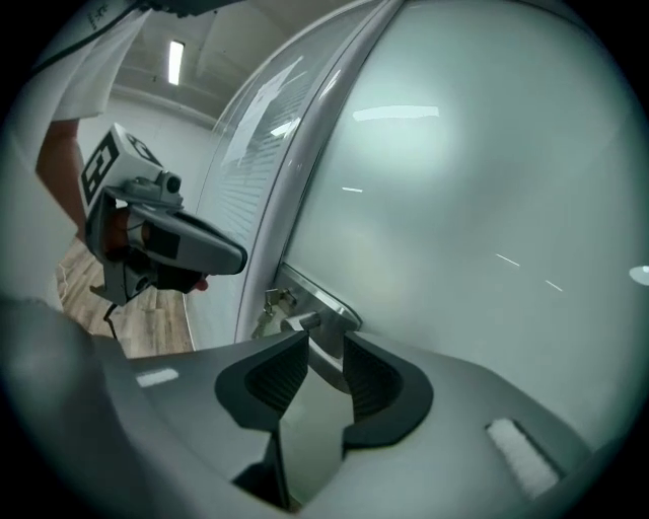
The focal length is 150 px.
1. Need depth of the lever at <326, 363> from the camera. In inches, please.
Depth: 5.4 in.
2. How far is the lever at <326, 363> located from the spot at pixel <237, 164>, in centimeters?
Approximately 55.6 cm.
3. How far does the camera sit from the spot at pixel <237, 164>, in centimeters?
Approximately 40.4 cm.
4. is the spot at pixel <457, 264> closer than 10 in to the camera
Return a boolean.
true
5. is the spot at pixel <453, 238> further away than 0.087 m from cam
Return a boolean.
true
